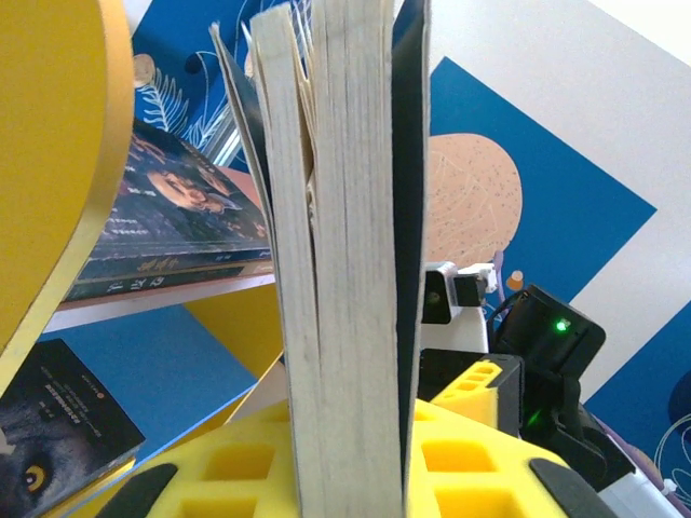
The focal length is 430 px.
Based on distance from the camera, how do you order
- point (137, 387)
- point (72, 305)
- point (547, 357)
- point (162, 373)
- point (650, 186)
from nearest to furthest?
1. point (72, 305)
2. point (547, 357)
3. point (137, 387)
4. point (162, 373)
5. point (650, 186)

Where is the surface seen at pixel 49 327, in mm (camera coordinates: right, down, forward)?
(-123, 29, 174)

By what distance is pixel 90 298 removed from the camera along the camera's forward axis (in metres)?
0.191

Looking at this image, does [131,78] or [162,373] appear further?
[162,373]

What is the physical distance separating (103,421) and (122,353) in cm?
15.5

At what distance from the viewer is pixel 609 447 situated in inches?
13.26

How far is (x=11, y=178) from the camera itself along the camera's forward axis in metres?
0.158

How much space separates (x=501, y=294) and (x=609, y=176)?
24.7 centimetres

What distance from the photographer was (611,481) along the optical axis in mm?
341

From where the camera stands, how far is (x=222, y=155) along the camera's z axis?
80.2 cm

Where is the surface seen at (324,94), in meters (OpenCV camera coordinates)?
(-0.003, -0.021, 0.054)

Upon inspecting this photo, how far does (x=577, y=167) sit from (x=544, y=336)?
450 mm

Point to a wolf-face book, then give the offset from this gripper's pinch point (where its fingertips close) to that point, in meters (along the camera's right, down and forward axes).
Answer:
[54,432], offset (-0.254, 0.115, 0.270)

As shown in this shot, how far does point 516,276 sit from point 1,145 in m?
0.688

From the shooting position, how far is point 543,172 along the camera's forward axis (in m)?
0.683

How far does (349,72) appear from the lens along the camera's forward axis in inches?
2.13

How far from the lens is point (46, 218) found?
0.506 feet

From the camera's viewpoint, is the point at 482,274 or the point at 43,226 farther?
the point at 482,274
